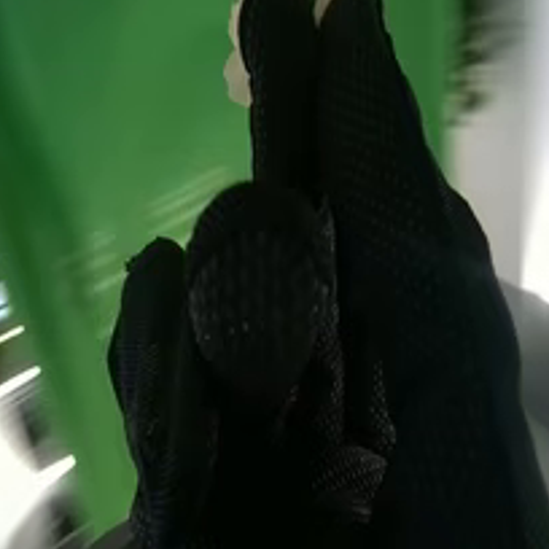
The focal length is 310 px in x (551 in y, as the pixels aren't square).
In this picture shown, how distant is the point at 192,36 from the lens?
109.2 cm

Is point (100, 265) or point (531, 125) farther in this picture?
point (531, 125)

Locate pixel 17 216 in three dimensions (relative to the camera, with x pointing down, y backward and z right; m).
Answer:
(-0.122, -1.112, -0.965)

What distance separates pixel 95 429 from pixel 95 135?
0.702m

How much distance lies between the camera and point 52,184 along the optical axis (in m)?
1.142

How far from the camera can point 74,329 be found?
4.029 feet

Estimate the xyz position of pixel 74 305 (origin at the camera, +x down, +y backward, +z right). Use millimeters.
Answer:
(71, -1217, -818)

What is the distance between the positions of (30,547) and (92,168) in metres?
2.947

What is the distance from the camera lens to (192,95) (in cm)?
113.0

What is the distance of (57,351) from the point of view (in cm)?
121.8

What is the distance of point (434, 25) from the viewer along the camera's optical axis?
122.9 cm

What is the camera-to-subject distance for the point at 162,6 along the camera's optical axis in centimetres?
106.3

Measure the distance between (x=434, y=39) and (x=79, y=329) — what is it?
1603 millimetres

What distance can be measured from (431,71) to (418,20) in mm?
130

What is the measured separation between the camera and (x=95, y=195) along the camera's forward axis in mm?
1172

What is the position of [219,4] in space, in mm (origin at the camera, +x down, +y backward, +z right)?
(-549, -1087, -200)

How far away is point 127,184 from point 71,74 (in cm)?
28.4

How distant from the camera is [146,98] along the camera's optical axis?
3.669 feet

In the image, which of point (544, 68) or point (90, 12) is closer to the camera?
point (90, 12)

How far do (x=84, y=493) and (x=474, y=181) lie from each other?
11.693 feet
